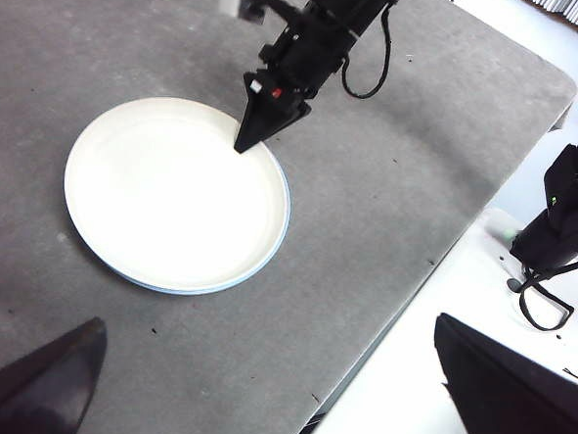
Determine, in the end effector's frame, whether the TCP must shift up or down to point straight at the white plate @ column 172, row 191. Shift down.
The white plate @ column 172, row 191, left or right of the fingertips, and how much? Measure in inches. 4.2 in to the left, roughly.
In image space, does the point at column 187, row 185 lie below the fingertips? No.
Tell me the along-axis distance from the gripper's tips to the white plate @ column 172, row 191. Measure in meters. Approx. 0.346 m.
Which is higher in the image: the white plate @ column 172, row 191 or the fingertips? The white plate @ column 172, row 191 is higher in the image.
